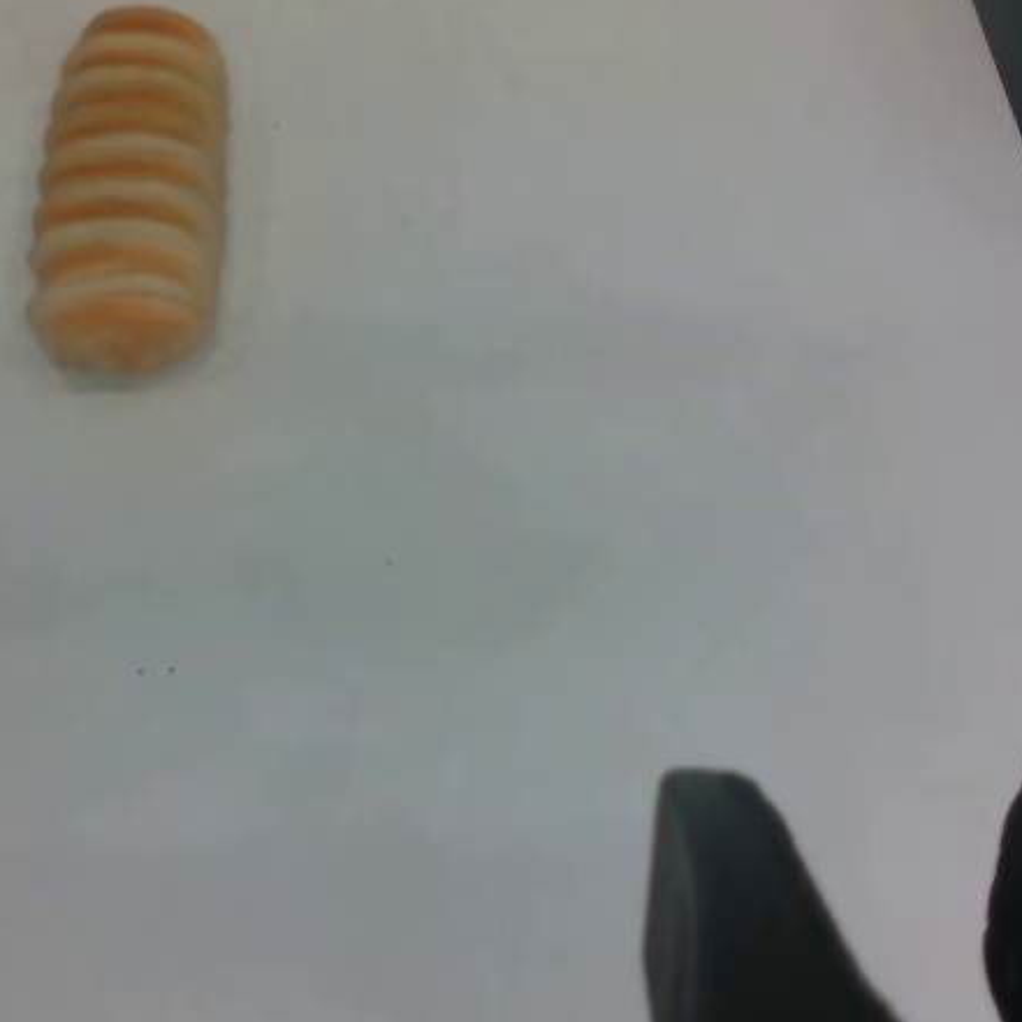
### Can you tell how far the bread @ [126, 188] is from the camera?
Roughly 47.6 centimetres

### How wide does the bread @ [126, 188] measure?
Roughly 6.5 centimetres

